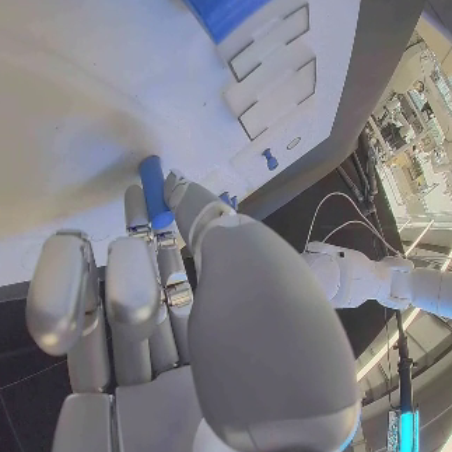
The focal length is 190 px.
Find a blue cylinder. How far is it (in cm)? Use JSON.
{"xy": [150, 168], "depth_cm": 12.4}
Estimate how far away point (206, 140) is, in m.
0.158
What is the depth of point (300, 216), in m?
0.739
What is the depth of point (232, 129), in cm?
16.1
